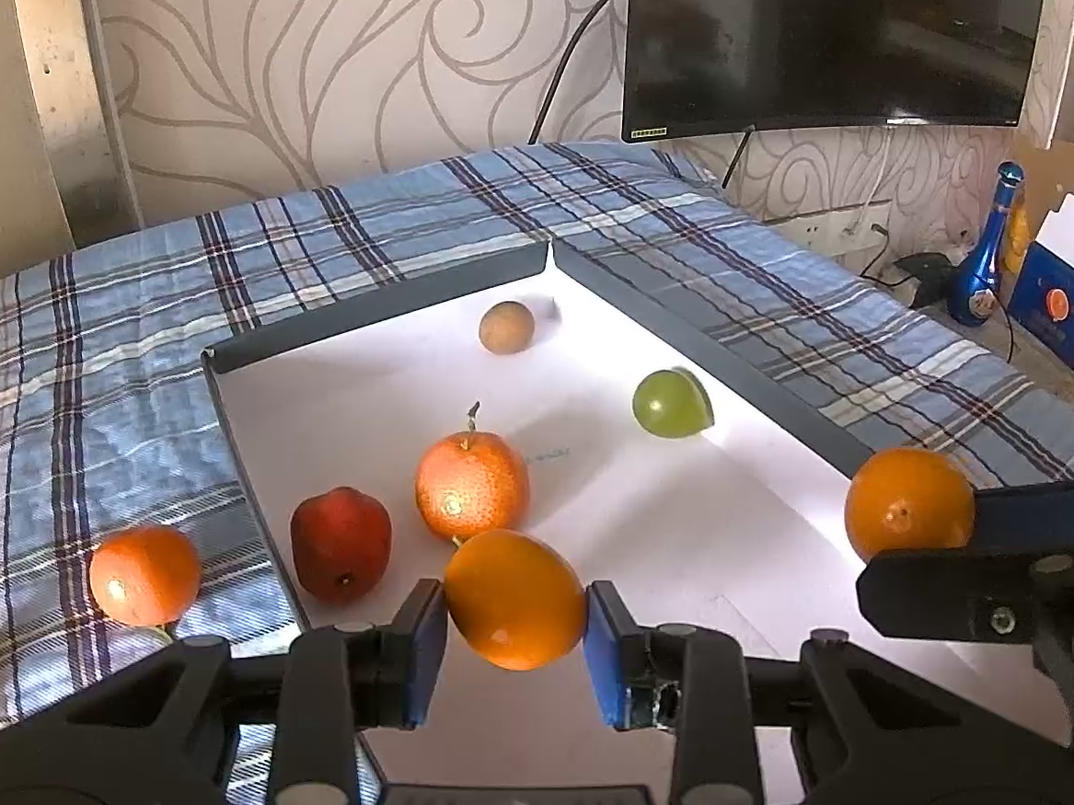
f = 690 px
Pushed sideways the short way to the frame's border, which border does the white tray at pixel [372, 394] hit, right or left?
[A] right
[B] left
Answer: B
Which direction, right or left, must x grow across the image so that the stemmed mandarin at pixel [473, 486] gets a larger x than the green grape-like fruit at pixel [671, 403]?
[A] left
[B] right
Answer: A
